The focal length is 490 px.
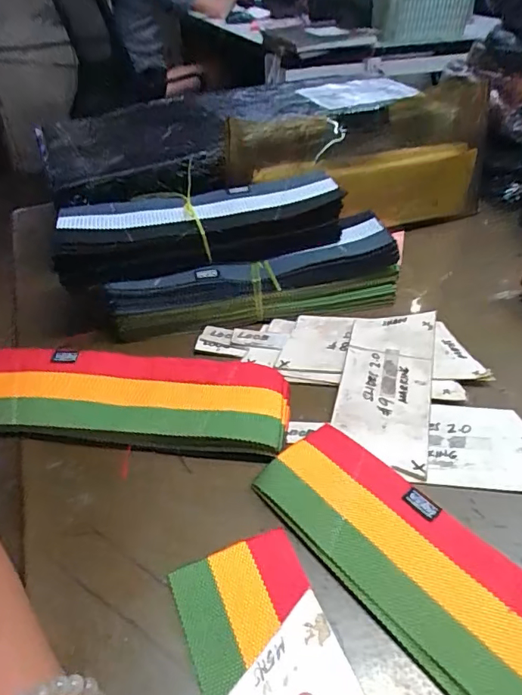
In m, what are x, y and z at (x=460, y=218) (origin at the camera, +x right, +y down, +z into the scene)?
(0.272, -0.176, 0.672)

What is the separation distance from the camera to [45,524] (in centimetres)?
33.9

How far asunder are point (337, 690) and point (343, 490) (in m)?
0.116

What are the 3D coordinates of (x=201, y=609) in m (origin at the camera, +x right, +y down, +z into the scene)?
(-0.036, 0.158, 0.296)

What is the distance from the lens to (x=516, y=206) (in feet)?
2.207

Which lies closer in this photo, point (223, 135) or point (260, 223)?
point (260, 223)

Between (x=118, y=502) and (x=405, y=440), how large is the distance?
219 millimetres

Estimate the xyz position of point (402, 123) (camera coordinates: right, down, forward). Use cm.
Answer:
(17.1, -27.2, 59.6)

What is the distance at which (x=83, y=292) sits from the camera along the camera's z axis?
457mm

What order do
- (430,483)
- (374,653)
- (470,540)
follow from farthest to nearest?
(430,483)
(470,540)
(374,653)

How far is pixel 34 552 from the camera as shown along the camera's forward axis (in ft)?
1.066

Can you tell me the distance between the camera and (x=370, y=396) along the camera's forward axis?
0.413 metres

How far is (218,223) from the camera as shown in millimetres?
463

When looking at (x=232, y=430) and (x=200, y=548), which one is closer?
(x=200, y=548)

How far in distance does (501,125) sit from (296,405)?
1.550ft

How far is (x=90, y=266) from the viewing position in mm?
450

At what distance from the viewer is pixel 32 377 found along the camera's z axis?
1.381 ft

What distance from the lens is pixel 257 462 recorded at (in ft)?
1.224

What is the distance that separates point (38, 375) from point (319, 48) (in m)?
1.413

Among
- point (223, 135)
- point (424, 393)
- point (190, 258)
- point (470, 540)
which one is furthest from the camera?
point (223, 135)

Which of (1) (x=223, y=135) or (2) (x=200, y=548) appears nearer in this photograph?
(2) (x=200, y=548)

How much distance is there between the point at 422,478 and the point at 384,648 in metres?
0.120

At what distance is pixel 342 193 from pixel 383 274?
9.1 centimetres
